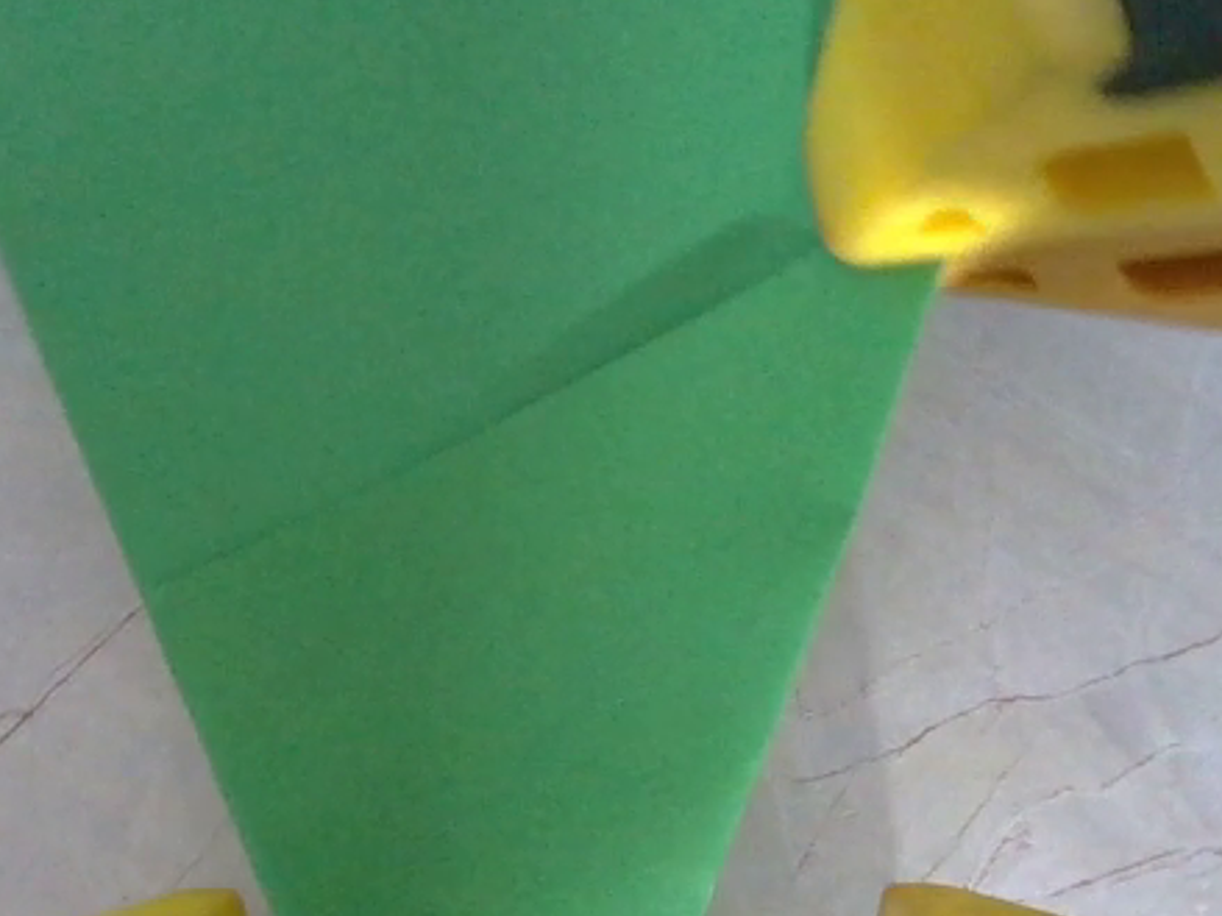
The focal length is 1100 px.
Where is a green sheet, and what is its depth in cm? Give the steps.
Location: (477, 385)
Edges: (131, 564), (838, 271)
Span in pixels = sqrt((838 - 131)^2 + (564 - 271)^2) = 765 px
Physical span ≈ 7.8 cm
Distance from the camera = focal length * physical span / span in pixels = 1100 * 7.8 / 765 = 11.2 cm
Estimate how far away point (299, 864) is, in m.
0.112
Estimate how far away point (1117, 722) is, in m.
0.138
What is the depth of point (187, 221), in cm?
12.1
